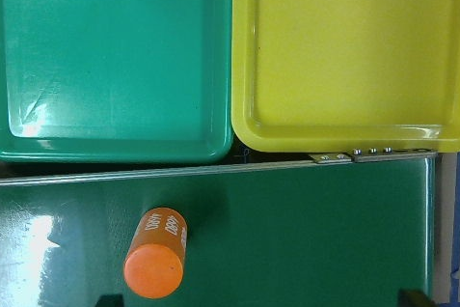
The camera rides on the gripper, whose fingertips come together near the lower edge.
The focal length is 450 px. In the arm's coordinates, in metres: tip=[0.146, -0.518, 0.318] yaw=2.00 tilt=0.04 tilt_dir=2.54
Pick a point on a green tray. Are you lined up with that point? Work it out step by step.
Green tray: at (101, 7)
Spot straight below the gripper: (229, 178)
Gap right in the picture ≈ -0.123 m
Gap up in the picture ≈ 0.167 m
Picture right, in the arm's axes = (cos(yaw), sin(yaw)) = (cos(2.00), sin(2.00)) = (-0.416, 0.909)
Picture up, in the arm's axes = (-sin(yaw), cos(yaw)) = (-0.909, -0.416)
Move = gap right × picture right + gap up × picture up = -0.123 × (-0.416, 0.909) + 0.167 × (-0.909, -0.416) = (-0.101, -0.181) m
Target = tip + move = (0.146, -0.518) + (-0.101, -0.181) = (0.045, -0.699) m
Distance to move = √((-0.101)² + (-0.181)²) = 0.207 m
Lined up (within 0.02 m)? 0.207 ≥ 0.02, so no
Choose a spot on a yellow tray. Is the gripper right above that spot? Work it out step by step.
Yellow tray: at (367, 9)
Spot straight below the gripper: (229, 178)
Gap right in the picture ≈ 0.148 m
Gap up in the picture ≈ 0.162 m
Picture right, in the arm's axes = (cos(yaw), sin(yaw)) = (cos(2.00), sin(2.00)) = (-0.416, 0.909)
Picture up, in the arm's axes = (-sin(yaw), cos(yaw)) = (-0.909, -0.416)
Move = gap right × picture right + gap up × picture up = 0.148 × (-0.416, 0.909) + 0.162 × (-0.909, -0.416) = (-0.209, 0.067) m
Target = tip + move = (0.146, -0.518) + (-0.209, 0.067) = (-0.063, -0.451) m
Distance to move = √((-0.209)² + 0.067²) = 0.219 m
Lined up (within 0.02 m)? 0.219 ≥ 0.02, so no
